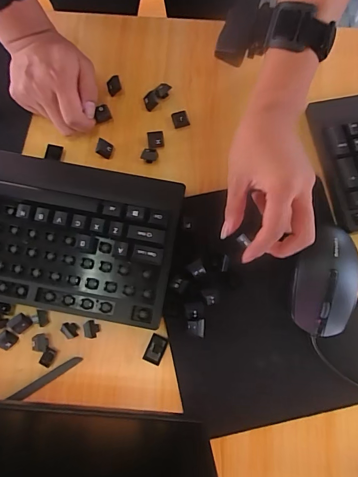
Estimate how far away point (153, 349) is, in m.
0.347
